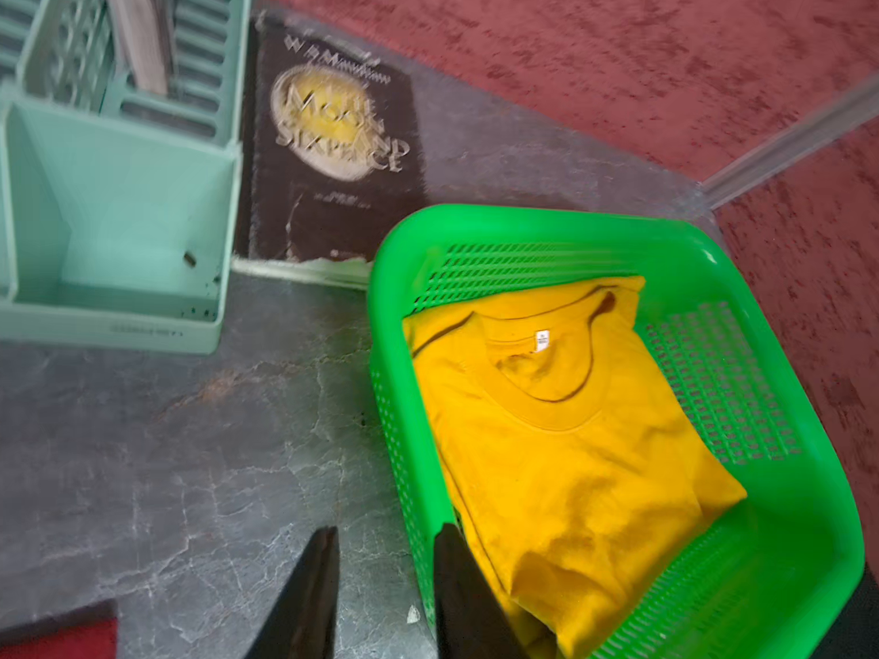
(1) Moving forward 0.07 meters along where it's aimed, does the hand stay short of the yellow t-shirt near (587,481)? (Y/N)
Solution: Y
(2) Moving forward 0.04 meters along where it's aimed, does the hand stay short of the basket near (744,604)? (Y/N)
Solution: Y
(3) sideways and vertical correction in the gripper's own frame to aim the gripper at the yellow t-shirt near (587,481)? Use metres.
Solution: right 0.153 meters / down 0.146 meters
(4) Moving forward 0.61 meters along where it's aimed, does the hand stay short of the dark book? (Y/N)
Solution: N
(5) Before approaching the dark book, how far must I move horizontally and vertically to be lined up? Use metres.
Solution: left 0.037 meters / up 0.055 meters
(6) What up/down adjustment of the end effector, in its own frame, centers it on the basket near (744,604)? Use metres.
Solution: down 0.167 meters
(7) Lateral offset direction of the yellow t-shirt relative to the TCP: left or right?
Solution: right
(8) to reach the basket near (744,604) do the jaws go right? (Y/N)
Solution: Y
